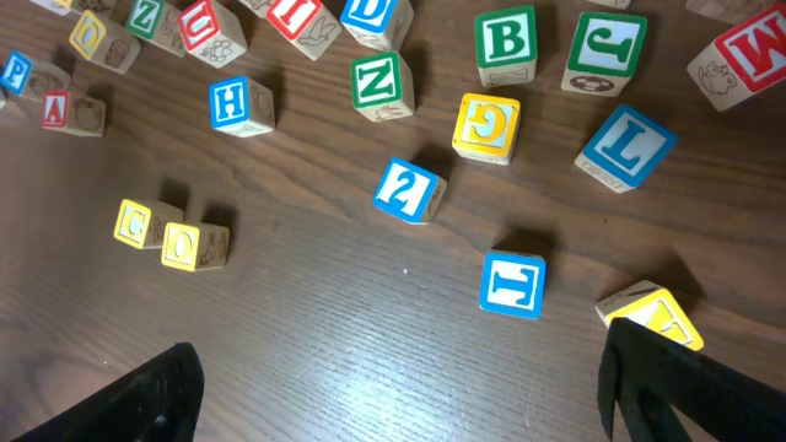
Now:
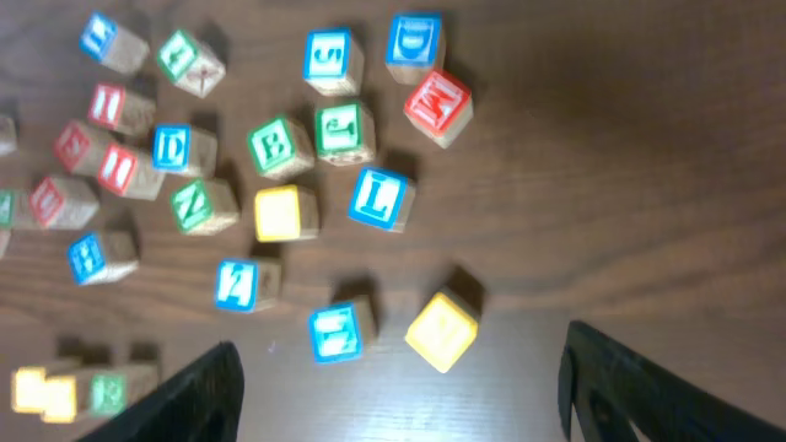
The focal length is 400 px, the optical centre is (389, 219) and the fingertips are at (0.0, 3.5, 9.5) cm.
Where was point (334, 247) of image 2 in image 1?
[523, 184]
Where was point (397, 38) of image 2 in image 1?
out of view
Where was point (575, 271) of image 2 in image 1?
out of view
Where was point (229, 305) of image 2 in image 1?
[389, 207]
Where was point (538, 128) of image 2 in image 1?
out of view
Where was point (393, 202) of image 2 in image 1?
[650, 156]
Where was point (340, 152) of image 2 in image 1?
[598, 73]
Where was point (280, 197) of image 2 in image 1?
[496, 106]
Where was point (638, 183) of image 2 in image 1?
out of view
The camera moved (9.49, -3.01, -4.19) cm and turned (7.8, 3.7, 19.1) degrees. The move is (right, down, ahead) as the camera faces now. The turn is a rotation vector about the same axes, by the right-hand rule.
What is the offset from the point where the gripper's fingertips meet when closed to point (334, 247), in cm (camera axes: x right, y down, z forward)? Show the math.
In image 1: (523, 184)
Lens distortion: small
Corrected for the turn = (523, 184) rotated by (-7.8, -3.7, -19.1) degrees = (485, 201)
Shift in x = 485 - 334 = 151 px
Pixels from centre = 485 - 389 = 96 px
Depth = (focal length × move right - pixels from centre × move ahead) / shift = (400 × 9.49 - 96 × (-4.19)) / 151 = (3796 - (-402.24)) / 151 = 4198.24 / 151 = 27.8 cm
Right of the camera = (x - centre x) × depth / focal length = (334 - 389) × 27.8 / 400 = -3.8 cm
Down from the camera = (y - centre y) × depth / focal length = (247 - 219) × 27.8 / 400 = 1.9 cm
Offset = (right, down, depth) - fingertips = (-3.8, 1.9, 27.8) - (0.0, 3.5, 9.5) = (-3.8, -1.6, 18.3) cm
Between the fingers? no
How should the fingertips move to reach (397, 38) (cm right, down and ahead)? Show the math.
In image 1: out of view, so can't triangulate
Depth ≈ 24.3 cm
Right of the camera = (x - centre x) × depth / focal length = (397 - 389) × 24.3 / 400 = 0.5 cm
Down from the camera = (y - centre y) × depth / focal length = (38 - 219) × 24.3 / 400 = -11.0 cm
Offset = (right, down, depth) - fingertips = (0.5, -11.0, 24.3) - (0.0, 3.5, 9.5) = (0.5, -14.5, 14.8) cm
Between the fingers? no
